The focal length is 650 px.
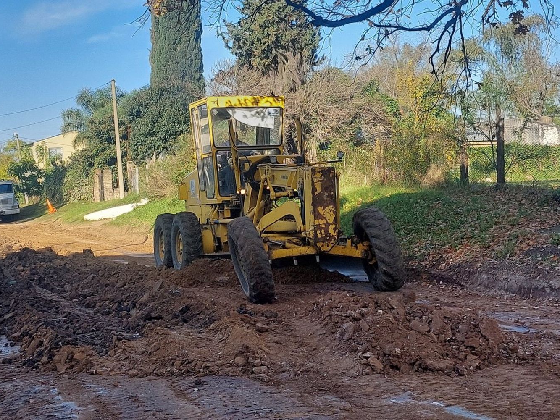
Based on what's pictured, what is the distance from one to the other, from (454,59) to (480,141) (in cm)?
541

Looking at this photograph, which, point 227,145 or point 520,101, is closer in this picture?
point 227,145

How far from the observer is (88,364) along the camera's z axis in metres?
6.30

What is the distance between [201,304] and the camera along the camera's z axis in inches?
328

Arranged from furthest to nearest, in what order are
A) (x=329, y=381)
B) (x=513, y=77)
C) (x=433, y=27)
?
(x=513, y=77) > (x=433, y=27) > (x=329, y=381)

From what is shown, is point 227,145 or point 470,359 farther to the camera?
point 227,145

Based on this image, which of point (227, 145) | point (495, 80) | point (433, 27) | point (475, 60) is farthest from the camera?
point (495, 80)

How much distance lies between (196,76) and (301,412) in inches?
1739

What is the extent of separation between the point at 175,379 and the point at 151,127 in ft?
106

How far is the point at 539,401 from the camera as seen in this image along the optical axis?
188 inches

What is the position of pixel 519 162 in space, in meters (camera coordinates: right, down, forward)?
(5.54, -1.09, 15.20)

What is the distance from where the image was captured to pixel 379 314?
670 centimetres

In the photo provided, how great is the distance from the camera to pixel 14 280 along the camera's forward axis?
11.7m

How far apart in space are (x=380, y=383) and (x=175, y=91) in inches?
1373

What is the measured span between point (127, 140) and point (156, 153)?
3.58 metres

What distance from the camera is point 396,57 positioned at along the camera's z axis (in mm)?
31342

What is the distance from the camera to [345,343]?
20.7 feet

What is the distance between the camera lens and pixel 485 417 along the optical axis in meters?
4.49

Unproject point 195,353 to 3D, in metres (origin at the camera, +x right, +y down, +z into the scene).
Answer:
(-0.81, 1.39, 6.32)

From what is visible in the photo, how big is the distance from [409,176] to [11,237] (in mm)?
14850

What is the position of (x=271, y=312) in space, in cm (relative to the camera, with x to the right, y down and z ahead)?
(-10, 125, 796)

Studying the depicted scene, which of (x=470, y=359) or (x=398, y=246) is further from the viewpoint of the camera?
(x=398, y=246)

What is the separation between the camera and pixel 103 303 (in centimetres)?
936
